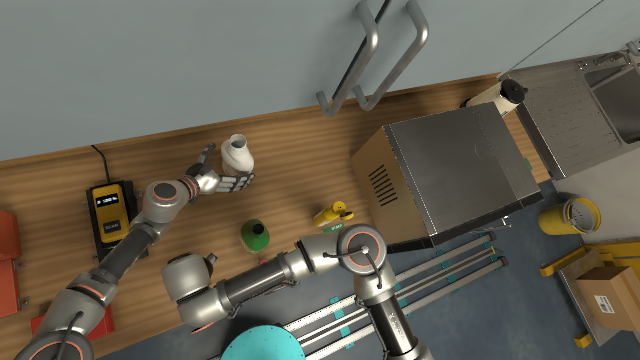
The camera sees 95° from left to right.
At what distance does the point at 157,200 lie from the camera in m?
0.639

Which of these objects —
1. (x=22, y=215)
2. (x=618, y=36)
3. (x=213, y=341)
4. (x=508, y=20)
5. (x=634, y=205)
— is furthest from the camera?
(x=634, y=205)

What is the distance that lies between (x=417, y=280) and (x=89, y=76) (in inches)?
83.91

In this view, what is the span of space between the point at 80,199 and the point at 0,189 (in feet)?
0.643

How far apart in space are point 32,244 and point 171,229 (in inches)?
13.64

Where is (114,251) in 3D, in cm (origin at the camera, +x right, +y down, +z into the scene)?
(-42.0, 14.6, 60.0)

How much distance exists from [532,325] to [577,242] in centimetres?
92.7

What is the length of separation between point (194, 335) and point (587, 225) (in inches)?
113.48

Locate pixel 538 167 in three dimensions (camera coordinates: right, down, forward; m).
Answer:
(1.070, -0.061, 1.438)

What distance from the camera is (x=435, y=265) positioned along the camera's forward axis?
210.6 centimetres

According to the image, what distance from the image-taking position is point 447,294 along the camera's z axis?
2062 mm

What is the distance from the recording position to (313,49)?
32.7cm

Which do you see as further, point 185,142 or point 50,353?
point 185,142

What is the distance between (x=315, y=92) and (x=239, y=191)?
26.23 inches

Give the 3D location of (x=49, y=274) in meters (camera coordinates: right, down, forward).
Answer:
(-0.735, 0.257, 0.798)

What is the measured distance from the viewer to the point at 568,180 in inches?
100.84

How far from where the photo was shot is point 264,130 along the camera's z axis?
1.101 metres

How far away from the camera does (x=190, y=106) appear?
348 mm

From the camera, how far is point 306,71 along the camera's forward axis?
0.363 m

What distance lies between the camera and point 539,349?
2.127m

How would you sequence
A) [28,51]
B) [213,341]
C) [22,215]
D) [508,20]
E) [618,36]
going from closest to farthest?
[28,51] → [508,20] → [618,36] → [22,215] → [213,341]

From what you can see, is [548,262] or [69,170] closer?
[69,170]
